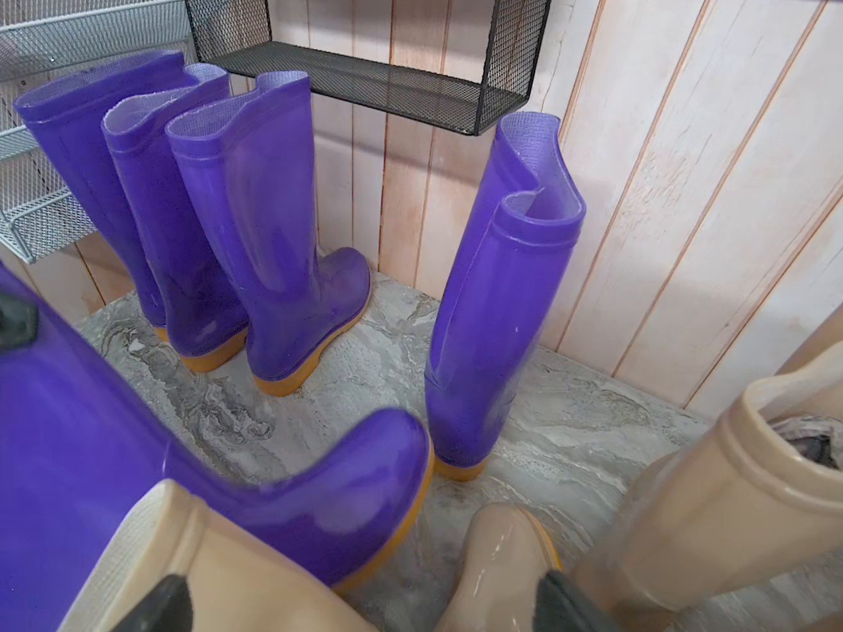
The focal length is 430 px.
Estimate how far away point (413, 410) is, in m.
0.482
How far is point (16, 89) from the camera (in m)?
0.418
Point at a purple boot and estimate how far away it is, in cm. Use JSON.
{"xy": [242, 143], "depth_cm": 32.1}
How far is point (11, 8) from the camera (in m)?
0.444
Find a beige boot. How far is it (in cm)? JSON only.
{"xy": [732, 509], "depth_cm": 15.1}
